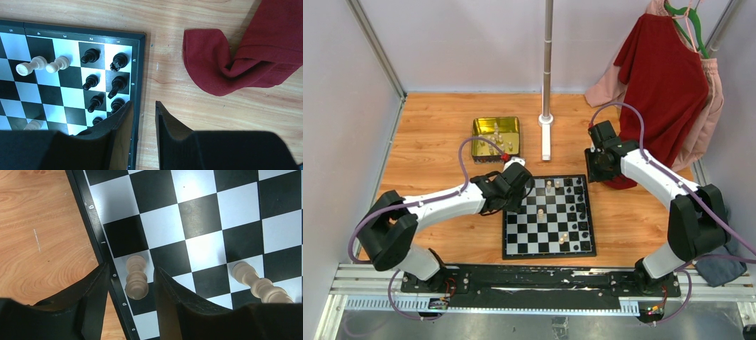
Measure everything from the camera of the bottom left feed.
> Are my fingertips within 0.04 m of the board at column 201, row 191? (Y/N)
N
